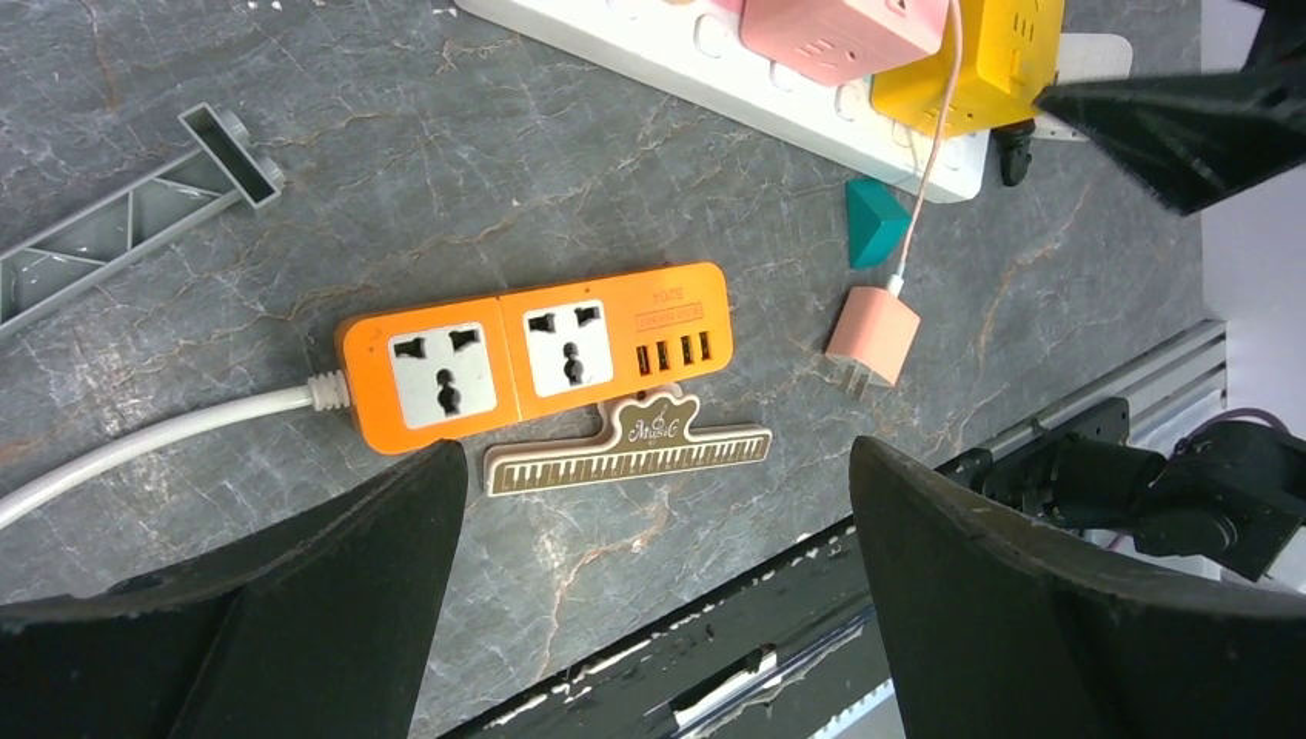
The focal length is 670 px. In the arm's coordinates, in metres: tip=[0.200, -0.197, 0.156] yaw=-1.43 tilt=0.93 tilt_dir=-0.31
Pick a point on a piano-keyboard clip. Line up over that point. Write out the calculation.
Piano-keyboard clip: at (646, 445)
Spot straight below the gripper: (498, 400)
Offset right in the picture ≈ 0.075 m
Offset up in the picture ≈ -0.029 m
Picture right, in the arm's axes = (cos(yaw), sin(yaw)) = (cos(-1.43), sin(-1.43)) = (0.140, -0.990)
Picture up, in the arm's axes = (-sin(yaw), cos(yaw)) = (0.990, 0.140)
Move = offset right * picture right + offset up * picture up = 0.075 * (0.140, -0.990) + (-0.029) * (0.990, 0.140) = (-0.018, -0.078) m
Target = tip + move = (0.200, -0.197) + (-0.018, -0.078) = (0.182, -0.275) m
Distance to move = sqrt((-0.018)^2 + (-0.078)^2) = 0.080 m
Lined up before the move (within 0.02 m)? 0.080 >= 0.02, so no
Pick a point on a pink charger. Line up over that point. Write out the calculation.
Pink charger: at (841, 39)
Spot straight below the gripper: (498, 400)
Offset right in the picture ≈ 0.130 m
Offset up in the picture ≈ 0.141 m
Picture right, in the arm's axes = (cos(yaw), sin(yaw)) = (cos(-1.43), sin(-1.43)) = (0.140, -0.990)
Picture up, in the arm's axes = (-sin(yaw), cos(yaw)) = (0.990, 0.140)
Move = offset right * picture right + offset up * picture up = 0.130 * (0.140, -0.990) + 0.141 * (0.990, 0.140) = (0.158, -0.109) m
Target = tip + move = (0.200, -0.197) + (0.158, -0.109) = (0.358, -0.306) m
Distance to move = sqrt(0.158^2 + (-0.109)^2) = 0.192 m
Lined up before the move (within 0.02 m)? 0.192 >= 0.02, so no
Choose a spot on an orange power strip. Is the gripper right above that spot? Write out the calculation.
Orange power strip: at (473, 365)
Spot straight below the gripper: (498, 400)
Offset right in the picture ≈ -0.008 m
Offset up in the picture ≈ 0.013 m
Picture right, in the arm's axes = (cos(yaw), sin(yaw)) = (cos(-1.43), sin(-1.43)) = (0.140, -0.990)
Picture up, in the arm's axes = (-sin(yaw), cos(yaw)) = (0.990, 0.140)
Move = offset right * picture right + offset up * picture up = -0.008 * (0.140, -0.990) + 0.013 * (0.990, 0.140) = (0.012, 0.010) m
Target = tip + move = (0.200, -0.197) + (0.012, 0.010) = (0.212, -0.187) m
Distance to move = sqrt(0.012^2 + 0.010^2) = 0.016 m
Lined up (within 0.02 m)? 0.016 < 0.02, so yes
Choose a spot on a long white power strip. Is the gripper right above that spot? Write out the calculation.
Long white power strip: at (664, 42)
Spot straight below the gripper: (498, 400)
Offset right in the picture ≈ 0.072 m
Offset up in the picture ≈ 0.142 m
Picture right, in the arm's axes = (cos(yaw), sin(yaw)) = (cos(-1.43), sin(-1.43)) = (0.140, -0.990)
Picture up, in the arm's axes = (-sin(yaw), cos(yaw)) = (0.990, 0.140)
Move = offset right * picture right + offset up * picture up = 0.072 * (0.140, -0.990) + 0.142 * (0.990, 0.140) = (0.151, -0.051) m
Target = tip + move = (0.200, -0.197) + (0.151, -0.051) = (0.351, -0.248) m
Distance to move = sqrt(0.151^2 + (-0.051)^2) = 0.159 m
Lined up (within 0.02 m)? 0.159 >= 0.02, so no
